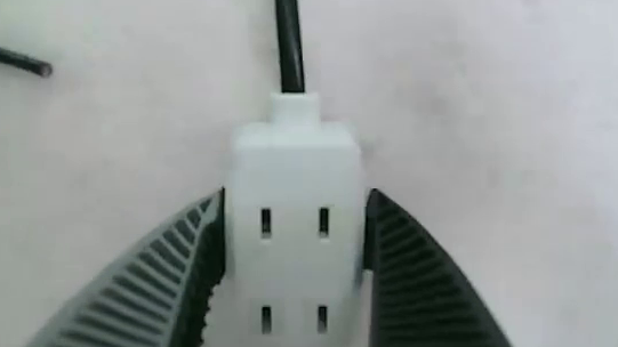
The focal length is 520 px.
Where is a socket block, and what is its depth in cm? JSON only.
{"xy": [293, 219], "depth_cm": 10.7}
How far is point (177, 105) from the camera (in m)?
0.12
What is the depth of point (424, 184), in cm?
12.6
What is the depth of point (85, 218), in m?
0.13
